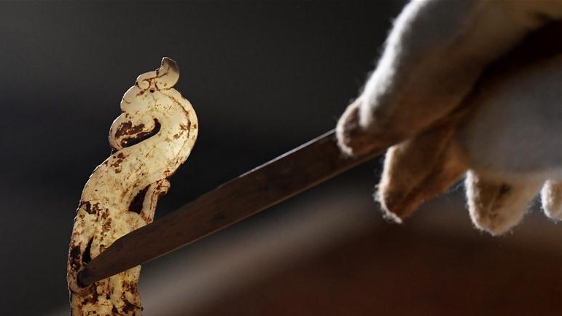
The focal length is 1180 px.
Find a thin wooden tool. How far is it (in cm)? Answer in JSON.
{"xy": [227, 204], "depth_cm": 34.1}
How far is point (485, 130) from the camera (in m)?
0.302
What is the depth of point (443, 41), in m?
0.293
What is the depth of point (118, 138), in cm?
38.2
